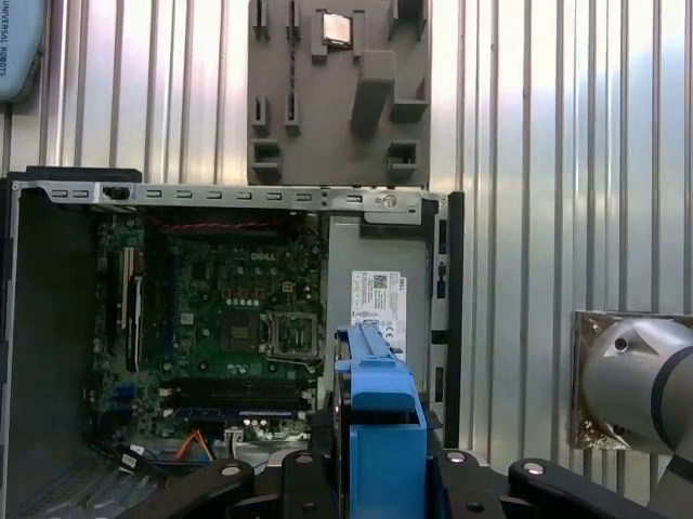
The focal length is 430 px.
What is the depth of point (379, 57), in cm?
35.2
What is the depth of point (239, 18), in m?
0.50
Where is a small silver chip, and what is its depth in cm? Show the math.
Location: (336, 24)
Opposite edges: (323, 30), (350, 30)
Size in pixels = 350 - 323 = 27 px
Real size: about 3.1 cm
Distance from the camera = focal length * real size / size in pixels = 430 * 3.1 / 27 = 49.4 cm
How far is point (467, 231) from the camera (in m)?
0.50
